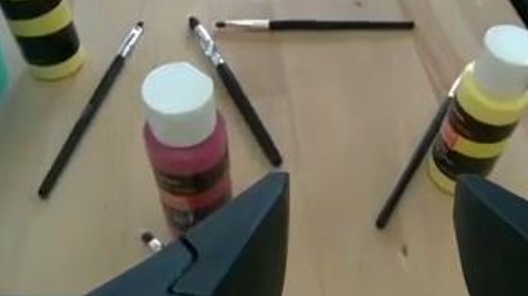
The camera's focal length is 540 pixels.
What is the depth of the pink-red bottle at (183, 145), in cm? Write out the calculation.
Actual size: about 3.2 cm
Edges: (148, 156), (226, 134)
Apparent size = sqrt((226 - 148)^2 + (156 - 134)^2) = 81 px
Depth = focal length * actual size / apparent size = 540 * 3.2 / 81 = 21.3 cm
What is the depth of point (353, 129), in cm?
32.5
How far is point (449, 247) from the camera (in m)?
0.277
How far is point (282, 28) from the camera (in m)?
0.378
